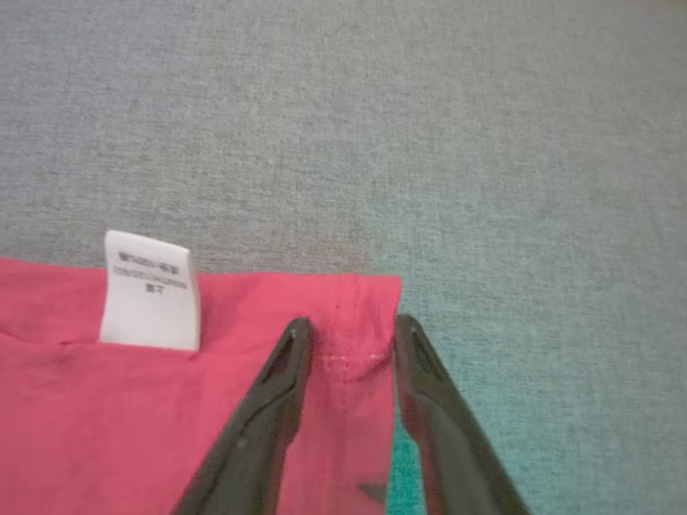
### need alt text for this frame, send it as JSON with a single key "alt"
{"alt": "Dark gripper fingers at the corner of a hemmed pinkish-red cloth with a white tag, on a grey surface"}

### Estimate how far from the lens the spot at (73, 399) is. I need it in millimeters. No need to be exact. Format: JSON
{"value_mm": 104}

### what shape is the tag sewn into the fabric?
It's roughly rectangular.

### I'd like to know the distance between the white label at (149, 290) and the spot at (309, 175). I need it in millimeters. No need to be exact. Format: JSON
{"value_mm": 75}

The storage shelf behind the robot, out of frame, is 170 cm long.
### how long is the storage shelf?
170 cm

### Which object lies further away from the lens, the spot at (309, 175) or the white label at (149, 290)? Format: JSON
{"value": "spot at (309, 175)"}

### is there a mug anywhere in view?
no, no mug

